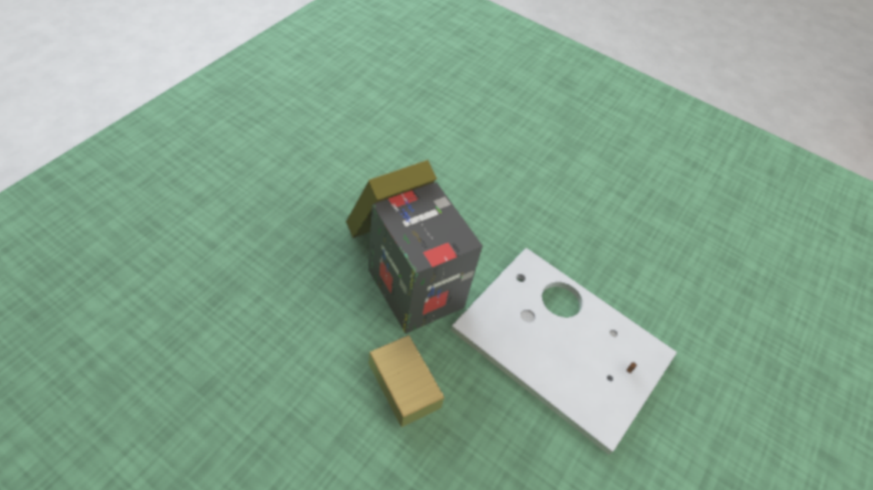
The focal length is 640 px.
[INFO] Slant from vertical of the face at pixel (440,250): 90°
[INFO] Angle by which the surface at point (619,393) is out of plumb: 90°
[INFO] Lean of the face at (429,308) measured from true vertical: 0°
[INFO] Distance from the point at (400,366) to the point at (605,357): 180mm
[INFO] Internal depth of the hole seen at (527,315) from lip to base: 4mm
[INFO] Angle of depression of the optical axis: 53°
